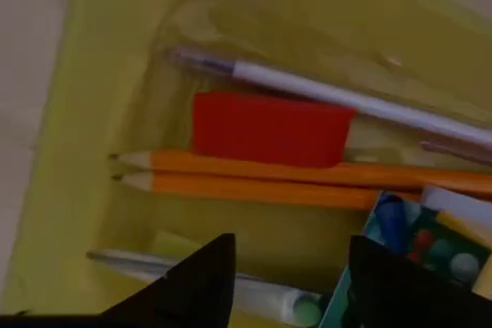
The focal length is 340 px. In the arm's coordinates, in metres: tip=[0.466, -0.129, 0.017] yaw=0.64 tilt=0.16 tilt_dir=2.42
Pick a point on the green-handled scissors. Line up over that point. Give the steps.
Green-handled scissors: at (256, 302)
Where the gripper would land: (297, 239)
Gap right in the picture ≈ -0.015 m
Gap up in the picture ≈ -0.020 m
Picture right, in the arm's axes = (cos(yaw), sin(yaw)) = (cos(0.64), sin(0.64)) = (0.802, 0.597)
Picture up, in the arm's axes = (-sin(yaw), cos(yaw)) = (-0.597, 0.802)
Move = gap right * picture right + gap up * picture up = -0.015 * (0.802, 0.597) + (-0.020) * (-0.597, 0.802) = (0.000, -0.025) m
Target = tip + move = (0.466, -0.129) + (0.000, -0.025) = (0.466, -0.154) m
Length of the move = sqrt(0.000^2 + (-0.025)^2) = 0.025 m
Lined up before moving (within 0.02 m)? 0.025 >= 0.02, so no
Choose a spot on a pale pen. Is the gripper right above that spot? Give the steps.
Pale pen: at (371, 106)
Where the gripper would land: (297, 239)
Gap right in the picture ≈ 0.022 m
Gap up in the picture ≈ 0.046 m
Picture right, in the arm's axes = (cos(yaw), sin(yaw)) = (cos(0.64), sin(0.64)) = (0.802, 0.597)
Picture up, in the arm's axes = (-sin(yaw), cos(yaw)) = (-0.597, 0.802)
Move = gap right * picture right + gap up * picture up = 0.022 * (0.802, 0.597) + 0.046 * (-0.597, 0.802) = (-0.010, 0.050) m
Target = tip + move = (0.466, -0.129) + (-0.010, 0.050) = (0.456, -0.079) m
Length of the move = sqrt((-0.010)^2 + 0.050^2) = 0.051 m
Lined up (within 0.02 m)? 0.051 >= 0.02, so no
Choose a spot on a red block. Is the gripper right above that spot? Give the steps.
Red block: at (271, 129)
Where the gripper would land: (297, 239)
Gap right in the picture ≈ -0.009 m
Gap up in the picture ≈ 0.039 m
Picture right, in the arm's axes = (cos(yaw), sin(yaw)) = (cos(0.64), sin(0.64)) = (0.802, 0.597)
Picture up, in the arm's axes = (-sin(yaw), cos(yaw)) = (-0.597, 0.802)
Move = gap right * picture right + gap up * picture up = -0.009 * (0.802, 0.597) + 0.039 * (-0.597, 0.802) = (-0.031, 0.026) m
Target = tip + move = (0.466, -0.129) + (-0.031, 0.026) = (0.435, -0.103) m
Length of the move = sqrt((-0.031)^2 + 0.026^2) = 0.040 m
Lined up (within 0.02 m)? 0.040 >= 0.02, so no
